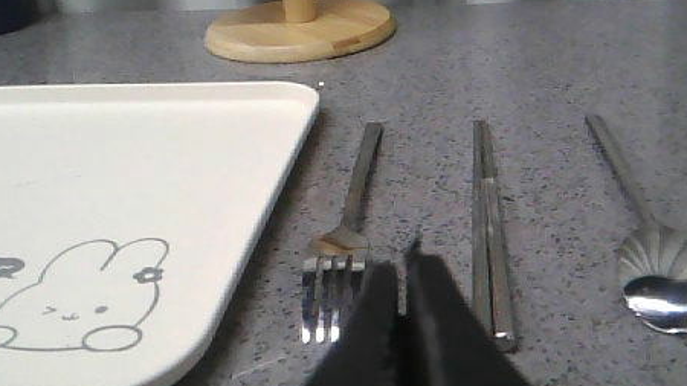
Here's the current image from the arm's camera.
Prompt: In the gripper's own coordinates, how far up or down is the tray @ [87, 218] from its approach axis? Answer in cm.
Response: 9.6 centimeters down.

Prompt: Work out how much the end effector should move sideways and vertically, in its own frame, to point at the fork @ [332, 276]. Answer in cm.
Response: 2.6 centimeters left, 7.8 centimeters down.

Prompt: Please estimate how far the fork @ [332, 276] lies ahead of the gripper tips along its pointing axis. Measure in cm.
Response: 13.1 centimeters.

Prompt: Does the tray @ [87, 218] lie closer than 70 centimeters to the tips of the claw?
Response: Yes.

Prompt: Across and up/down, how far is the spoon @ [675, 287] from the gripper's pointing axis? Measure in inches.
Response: 3.7 inches right, 3.2 inches down.

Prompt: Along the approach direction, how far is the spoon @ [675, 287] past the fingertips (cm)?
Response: 13.0 centimeters.

